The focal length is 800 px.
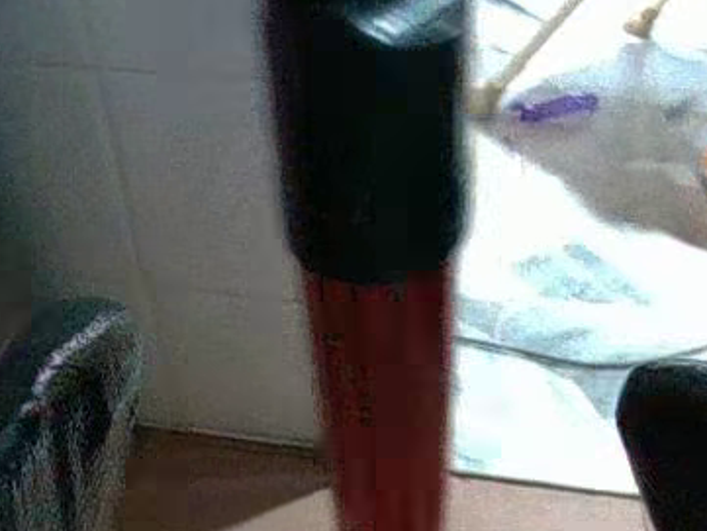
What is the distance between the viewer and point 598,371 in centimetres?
108.1

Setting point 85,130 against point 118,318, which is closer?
point 118,318

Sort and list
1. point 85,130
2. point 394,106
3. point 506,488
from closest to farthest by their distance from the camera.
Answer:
1. point 394,106
2. point 85,130
3. point 506,488

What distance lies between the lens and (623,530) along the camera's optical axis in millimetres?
914

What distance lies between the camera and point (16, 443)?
0.218ft

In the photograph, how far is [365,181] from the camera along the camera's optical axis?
7.6cm

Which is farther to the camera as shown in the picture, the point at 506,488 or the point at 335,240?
the point at 506,488

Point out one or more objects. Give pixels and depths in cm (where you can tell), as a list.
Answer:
- black grip sleeve (373, 255): 8.2 cm
- pale tiled wall (159, 120)

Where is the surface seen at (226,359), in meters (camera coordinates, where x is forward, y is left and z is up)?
(0.889, 0.145, -0.107)

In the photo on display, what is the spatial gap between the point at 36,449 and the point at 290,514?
35.24 inches

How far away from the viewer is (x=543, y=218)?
1.320m

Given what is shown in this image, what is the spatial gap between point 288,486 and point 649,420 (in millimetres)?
889

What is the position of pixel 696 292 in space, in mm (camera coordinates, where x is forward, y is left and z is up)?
(1201, -507, -43)

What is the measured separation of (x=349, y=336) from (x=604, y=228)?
4.200 feet

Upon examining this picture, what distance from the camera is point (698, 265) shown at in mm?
1244

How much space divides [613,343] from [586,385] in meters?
0.091

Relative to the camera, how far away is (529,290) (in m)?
1.195

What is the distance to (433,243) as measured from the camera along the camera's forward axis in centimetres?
8.3
